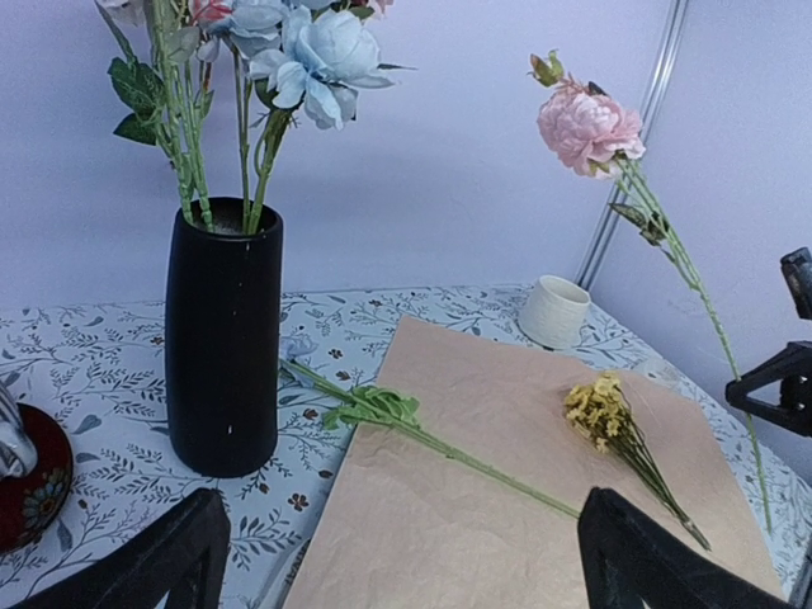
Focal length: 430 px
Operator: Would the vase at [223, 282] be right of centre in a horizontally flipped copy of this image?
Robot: Yes
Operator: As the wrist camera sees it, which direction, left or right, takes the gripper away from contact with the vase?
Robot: Right
